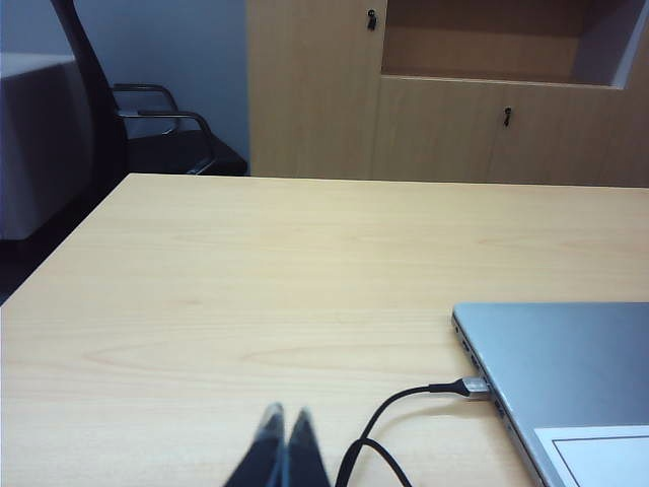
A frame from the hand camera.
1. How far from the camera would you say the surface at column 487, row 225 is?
60.0 centimeters
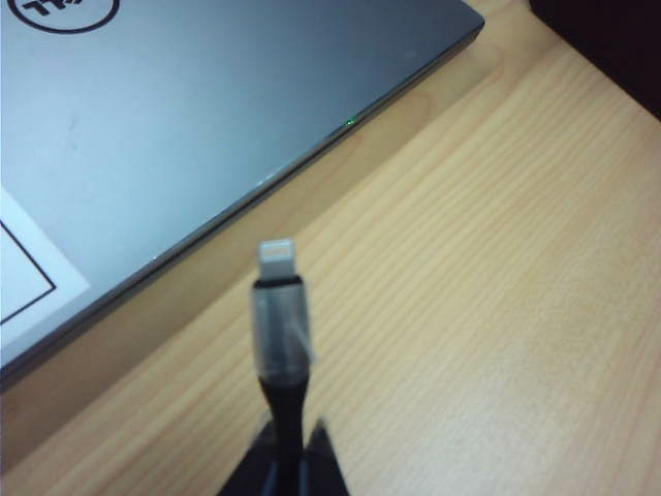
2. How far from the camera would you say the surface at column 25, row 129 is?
15.9 centimeters
